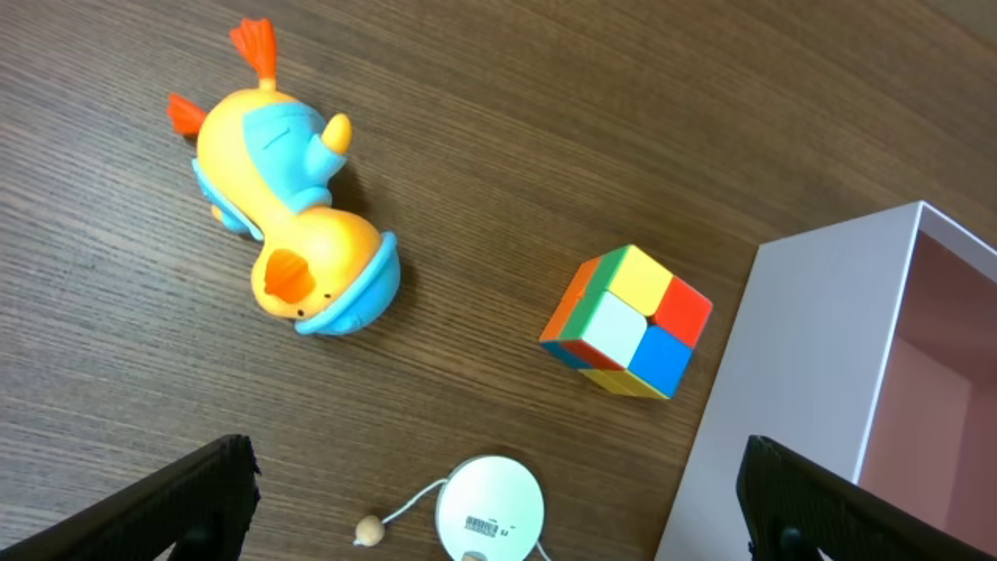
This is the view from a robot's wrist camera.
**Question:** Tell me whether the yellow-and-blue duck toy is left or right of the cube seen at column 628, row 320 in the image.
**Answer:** left

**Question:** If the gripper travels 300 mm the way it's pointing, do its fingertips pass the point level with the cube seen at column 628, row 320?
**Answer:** yes

